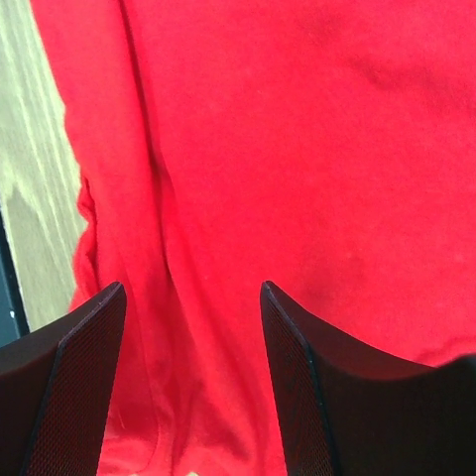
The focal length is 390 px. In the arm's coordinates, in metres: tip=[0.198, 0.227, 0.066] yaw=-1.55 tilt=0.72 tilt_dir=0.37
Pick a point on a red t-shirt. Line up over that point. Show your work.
Red t-shirt: pixel (318, 148)
Going straight down, the gripper lands at: (223, 258)
Error right in the picture ≈ 0.044 m
Error up in the picture ≈ 0.054 m
Picture right, in the arm's axes = (cos(yaw), sin(yaw)) = (cos(-1.55), sin(-1.55)) = (0.021, -1.000)
Picture up, in the arm's axes = (-sin(yaw), cos(yaw)) = (1.000, 0.021)
Move = error right * picture right + error up * picture up = 0.044 * (0.021, -1.000) + 0.054 * (1.000, 0.021) = (0.055, -0.043) m
New position = tip + move = (0.198, 0.227) + (0.055, -0.043) = (0.253, 0.184) m
Distance to move = sqrt(0.055^2 + (-0.043)^2) = 0.070 m
Lined up before the move (within 0.02 m)? 0.070 >= 0.02, so no
